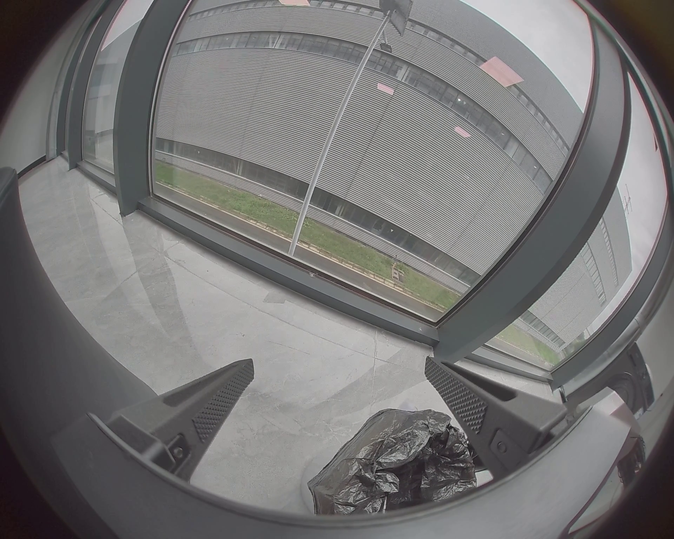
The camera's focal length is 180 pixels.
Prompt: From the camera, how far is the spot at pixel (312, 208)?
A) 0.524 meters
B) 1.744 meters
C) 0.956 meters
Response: A

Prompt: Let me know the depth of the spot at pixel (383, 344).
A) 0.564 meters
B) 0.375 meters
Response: A

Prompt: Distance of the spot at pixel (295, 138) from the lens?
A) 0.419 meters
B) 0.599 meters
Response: A

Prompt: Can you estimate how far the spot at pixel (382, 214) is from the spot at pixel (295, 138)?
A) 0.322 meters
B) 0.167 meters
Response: A

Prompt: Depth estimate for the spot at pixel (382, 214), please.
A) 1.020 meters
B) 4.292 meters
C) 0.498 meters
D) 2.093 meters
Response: C

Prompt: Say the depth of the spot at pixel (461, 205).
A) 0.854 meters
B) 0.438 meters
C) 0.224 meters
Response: B

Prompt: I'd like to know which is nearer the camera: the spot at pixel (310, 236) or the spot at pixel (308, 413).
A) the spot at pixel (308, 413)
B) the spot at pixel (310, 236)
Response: A

